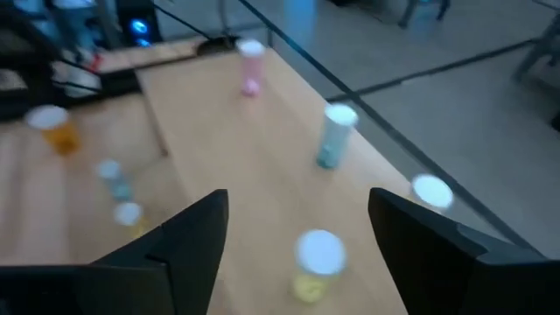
gripper stays still: does the pink bottle at (251, 49) need to go right to line up with it? (Y/N) Y
So, the cap at (127, 210) or the yellowish bottle at (319, 246), which would you say is closer to the gripper's fingertips? the yellowish bottle
From where the camera sits, is the yellowish bottle at (319, 246) closer or farther than the pink bottle at (251, 49)? closer
Which vertical direction in the image leads the gripper toward the pink bottle at (251, 49)? up
